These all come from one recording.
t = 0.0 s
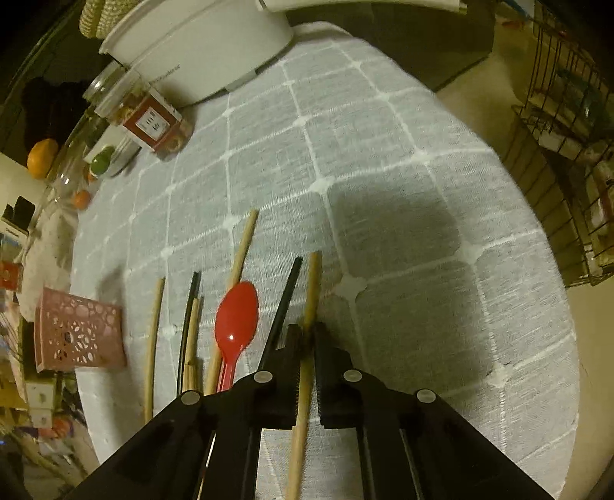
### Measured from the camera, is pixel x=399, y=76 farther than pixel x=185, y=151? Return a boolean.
False

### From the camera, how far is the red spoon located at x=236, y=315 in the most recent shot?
I'd estimate 13.6 cm.

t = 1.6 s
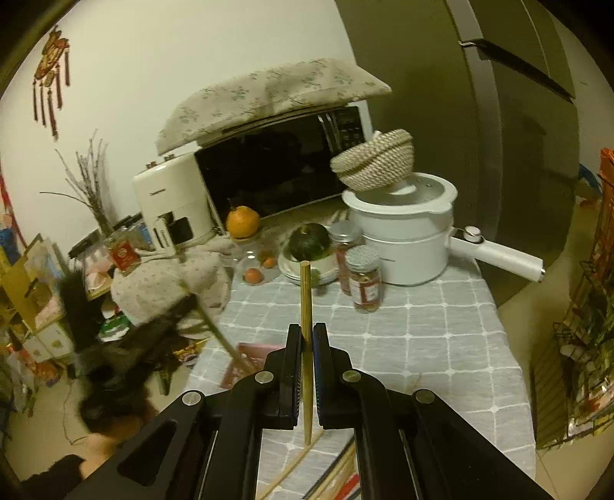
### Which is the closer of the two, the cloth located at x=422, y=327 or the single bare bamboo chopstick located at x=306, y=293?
The single bare bamboo chopstick is nearer.

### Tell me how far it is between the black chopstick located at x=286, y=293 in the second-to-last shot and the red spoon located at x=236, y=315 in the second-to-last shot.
~3.4 cm

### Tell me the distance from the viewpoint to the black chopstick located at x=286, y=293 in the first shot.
13.8 cm or so.

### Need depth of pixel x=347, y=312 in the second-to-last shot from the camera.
Somewhere near 12.4 cm.

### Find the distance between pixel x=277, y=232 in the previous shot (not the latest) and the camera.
Roughly 15.0 cm.

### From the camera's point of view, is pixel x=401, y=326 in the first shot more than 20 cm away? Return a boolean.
False

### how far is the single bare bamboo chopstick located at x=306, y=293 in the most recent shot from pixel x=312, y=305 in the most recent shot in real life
Around 36.6 cm.

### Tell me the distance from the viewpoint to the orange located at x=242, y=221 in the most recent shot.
Estimated at 50.5 cm.

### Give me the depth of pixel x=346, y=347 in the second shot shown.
About 38.8 cm.

